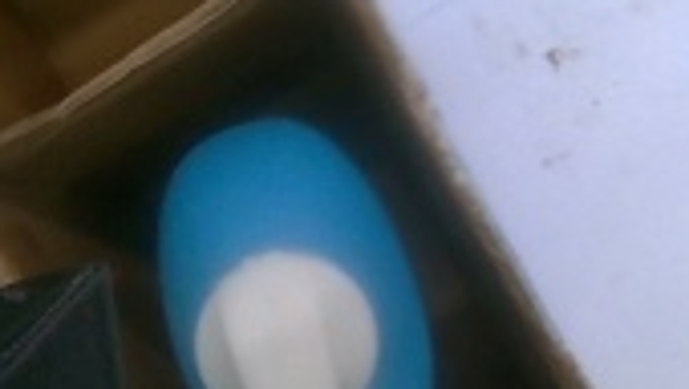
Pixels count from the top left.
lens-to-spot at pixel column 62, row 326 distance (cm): 8.6
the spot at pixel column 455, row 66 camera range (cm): 36.5
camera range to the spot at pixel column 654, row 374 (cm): 35.5
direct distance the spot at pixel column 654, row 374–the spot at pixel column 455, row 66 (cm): 15.3
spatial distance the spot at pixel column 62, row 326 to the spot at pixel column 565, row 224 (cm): 29.8
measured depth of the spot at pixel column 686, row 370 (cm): 35.4
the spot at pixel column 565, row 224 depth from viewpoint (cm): 36.0
